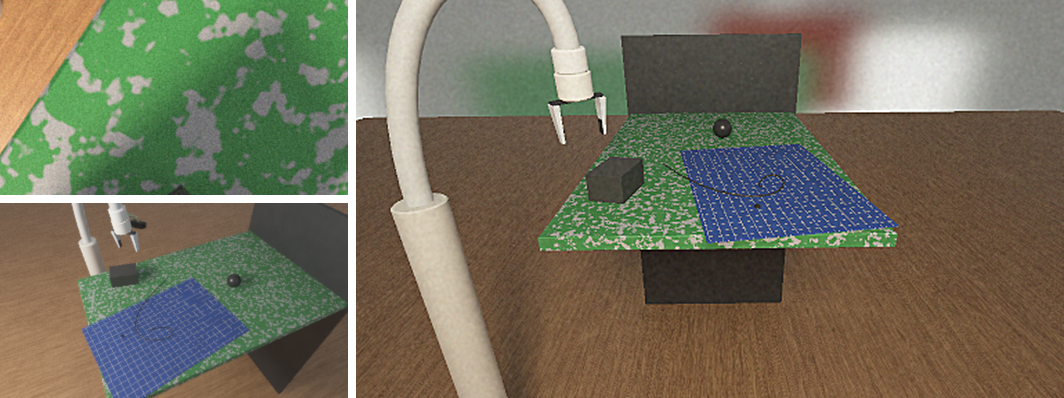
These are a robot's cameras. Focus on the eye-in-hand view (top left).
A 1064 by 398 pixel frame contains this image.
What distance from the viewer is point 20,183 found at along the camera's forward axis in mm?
178

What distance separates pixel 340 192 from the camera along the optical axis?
0.649ft

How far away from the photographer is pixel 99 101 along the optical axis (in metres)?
0.174

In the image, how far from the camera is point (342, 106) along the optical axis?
0.188m

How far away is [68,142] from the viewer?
0.176 metres

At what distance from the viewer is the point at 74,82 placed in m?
0.171

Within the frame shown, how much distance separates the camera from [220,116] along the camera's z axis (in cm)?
18.2

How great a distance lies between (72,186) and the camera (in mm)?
181
